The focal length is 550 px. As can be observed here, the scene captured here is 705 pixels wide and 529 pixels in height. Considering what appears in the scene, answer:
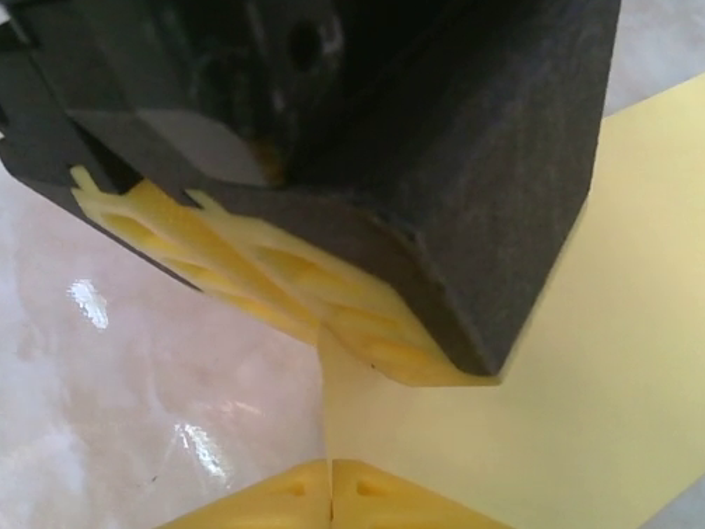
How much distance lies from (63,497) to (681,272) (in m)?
0.18

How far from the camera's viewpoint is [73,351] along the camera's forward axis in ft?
0.43

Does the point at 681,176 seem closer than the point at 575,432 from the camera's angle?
No

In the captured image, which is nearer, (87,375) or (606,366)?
(87,375)

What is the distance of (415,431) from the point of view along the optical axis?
142 mm

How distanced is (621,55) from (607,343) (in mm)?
117

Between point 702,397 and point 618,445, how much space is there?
0.103 feet

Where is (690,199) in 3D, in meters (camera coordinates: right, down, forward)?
(0.111, -0.021, 0.184)

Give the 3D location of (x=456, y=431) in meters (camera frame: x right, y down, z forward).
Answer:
(0.027, 0.044, 0.143)

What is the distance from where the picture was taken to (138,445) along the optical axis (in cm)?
12.6

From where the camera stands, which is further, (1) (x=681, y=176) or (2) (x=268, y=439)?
(1) (x=681, y=176)

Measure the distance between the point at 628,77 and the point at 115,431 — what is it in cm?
20.7

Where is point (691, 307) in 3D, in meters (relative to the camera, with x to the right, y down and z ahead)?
(0.102, 0.013, 0.168)

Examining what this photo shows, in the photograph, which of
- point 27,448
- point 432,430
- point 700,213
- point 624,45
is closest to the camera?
point 27,448

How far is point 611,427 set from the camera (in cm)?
14.9

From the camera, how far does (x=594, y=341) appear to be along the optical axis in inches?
6.26

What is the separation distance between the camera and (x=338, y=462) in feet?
0.28

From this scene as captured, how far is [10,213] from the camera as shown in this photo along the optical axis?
14.3cm

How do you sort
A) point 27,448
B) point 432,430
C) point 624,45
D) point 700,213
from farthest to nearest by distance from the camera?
point 624,45 > point 700,213 > point 432,430 > point 27,448

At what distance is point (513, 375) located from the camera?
152 millimetres

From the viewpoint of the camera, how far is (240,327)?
14.2cm

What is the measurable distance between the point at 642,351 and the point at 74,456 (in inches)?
6.02

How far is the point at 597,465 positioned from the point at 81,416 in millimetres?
130
